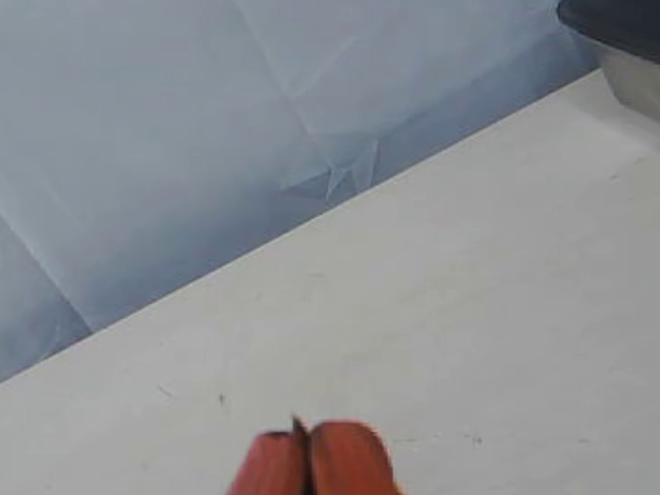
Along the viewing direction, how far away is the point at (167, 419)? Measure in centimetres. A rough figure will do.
57 centimetres

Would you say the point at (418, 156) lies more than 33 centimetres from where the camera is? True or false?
true

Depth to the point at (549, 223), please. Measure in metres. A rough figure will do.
0.56 metres

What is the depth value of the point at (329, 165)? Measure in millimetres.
770 millimetres

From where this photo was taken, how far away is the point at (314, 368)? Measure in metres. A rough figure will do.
0.55 metres

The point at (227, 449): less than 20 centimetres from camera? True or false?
false

